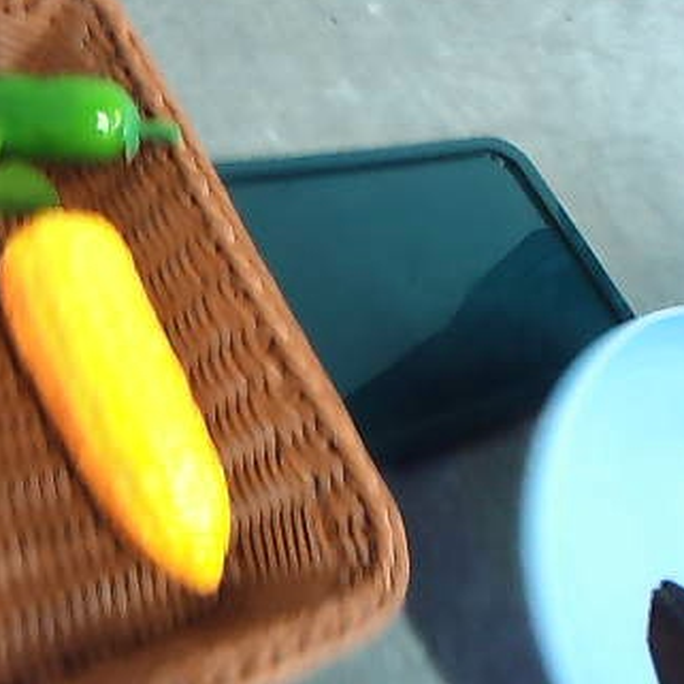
Query: Looking at this photo, what's the depth of the basket at <303, 486> (m)? Answer in JSON.
Result: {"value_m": 0.339}
Query: Could you tell me whether the corn at <116, 391> would fit into a gap 0.1 m wide? Answer in JSON.
Result: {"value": true}
Query: Please estimate the real-world length of the corn at <116, 391>, taking its longest visible dimension. Answer in m. Answer in JSON.
Result: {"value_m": 0.141}
Query: Based on this photo, what's the distance between the basket at <303, 486> and the corn at <116, 391> (m)? Answer in JSON.
Result: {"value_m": 0.074}
